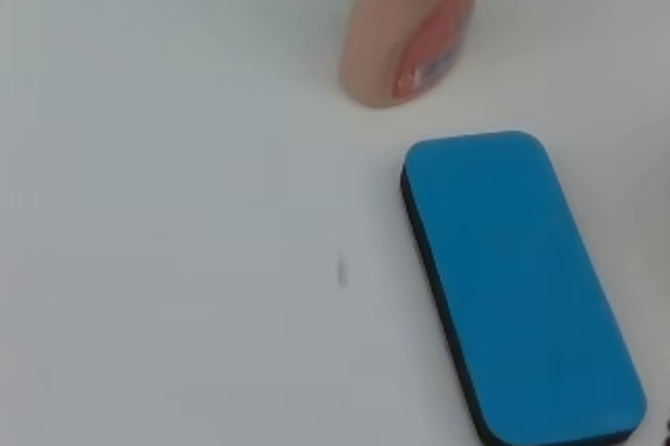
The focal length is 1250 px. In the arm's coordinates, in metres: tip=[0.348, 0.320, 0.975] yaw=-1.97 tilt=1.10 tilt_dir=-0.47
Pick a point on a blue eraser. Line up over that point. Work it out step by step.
Blue eraser: pixel (521, 291)
Going straight down, the gripper lands: below the image
Error right in the image ≈ 0.130 m
Error up in the image ≈ 0.146 m
Image right, in the arm's axes = (cos(yaw), sin(yaw)) = (cos(-1.97), sin(-1.97)) = (-0.389, -0.921)
Image up, in the arm's axes = (-sin(yaw), cos(yaw)) = (0.921, -0.389)
Move = error right × image right + error up × image up = 0.130 × (-0.389, -0.921) + 0.146 × (0.921, -0.389) = (0.084, -0.177) m
New position = tip + move = (0.348, 0.320) + (0.084, -0.177) = (0.432, 0.143) m
Distance to move = √(0.084² + (-0.177)²) = 0.196 m
Lined up already (within 0.02 m)? 0.196 ≥ 0.02, so no
